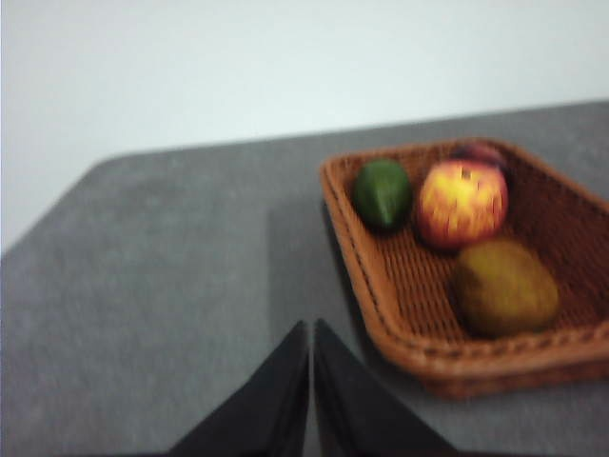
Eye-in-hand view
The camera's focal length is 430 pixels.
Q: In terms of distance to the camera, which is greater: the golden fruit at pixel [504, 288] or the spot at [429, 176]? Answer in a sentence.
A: The spot at [429, 176] sits farther back.
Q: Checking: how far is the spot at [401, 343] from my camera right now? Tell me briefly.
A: Around 210 millimetres.
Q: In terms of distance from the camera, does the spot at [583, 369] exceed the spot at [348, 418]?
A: Yep.
